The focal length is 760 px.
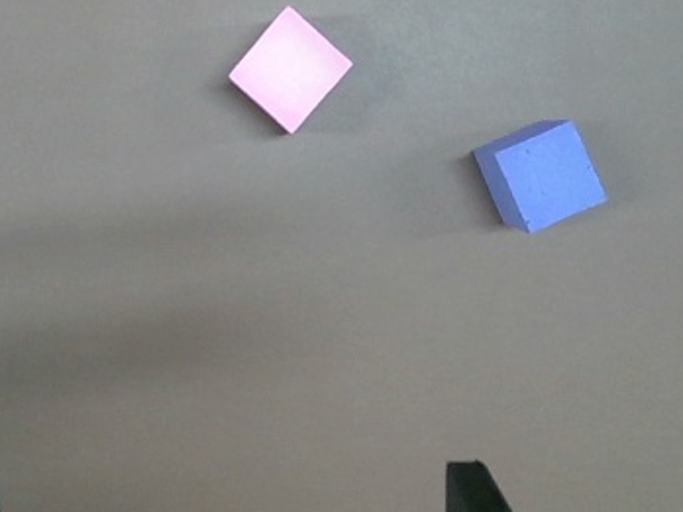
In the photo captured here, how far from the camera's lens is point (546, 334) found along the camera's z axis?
612 mm

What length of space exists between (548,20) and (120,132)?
13.02 inches

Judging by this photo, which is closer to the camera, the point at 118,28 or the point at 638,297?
the point at 118,28

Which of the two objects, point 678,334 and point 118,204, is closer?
point 118,204

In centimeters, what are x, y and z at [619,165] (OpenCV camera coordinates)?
(21.0, -7.0, 59.3)

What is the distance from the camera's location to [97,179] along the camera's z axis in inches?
22.03

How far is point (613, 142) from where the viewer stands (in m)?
0.59

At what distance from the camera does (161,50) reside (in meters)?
0.55

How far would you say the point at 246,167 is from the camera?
1.864ft

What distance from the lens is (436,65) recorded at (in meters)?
0.57

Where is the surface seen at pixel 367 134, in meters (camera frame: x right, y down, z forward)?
(0.019, -0.092, 0.572)

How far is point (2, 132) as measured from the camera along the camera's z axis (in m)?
0.55

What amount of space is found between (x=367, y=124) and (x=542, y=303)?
194 millimetres

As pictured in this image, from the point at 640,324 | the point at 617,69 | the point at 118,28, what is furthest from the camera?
the point at 640,324

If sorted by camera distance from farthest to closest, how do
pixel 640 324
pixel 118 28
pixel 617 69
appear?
pixel 640 324
pixel 617 69
pixel 118 28

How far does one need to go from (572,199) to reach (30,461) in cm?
45.6

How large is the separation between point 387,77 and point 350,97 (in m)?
0.03

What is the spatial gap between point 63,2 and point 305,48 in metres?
0.19

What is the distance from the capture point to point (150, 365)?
1.933 feet

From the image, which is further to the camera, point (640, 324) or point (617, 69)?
point (640, 324)

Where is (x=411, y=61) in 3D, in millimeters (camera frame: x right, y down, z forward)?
(52, -146, 565)

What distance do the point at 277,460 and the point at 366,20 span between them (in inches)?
13.67

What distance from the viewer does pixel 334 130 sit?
1.866ft
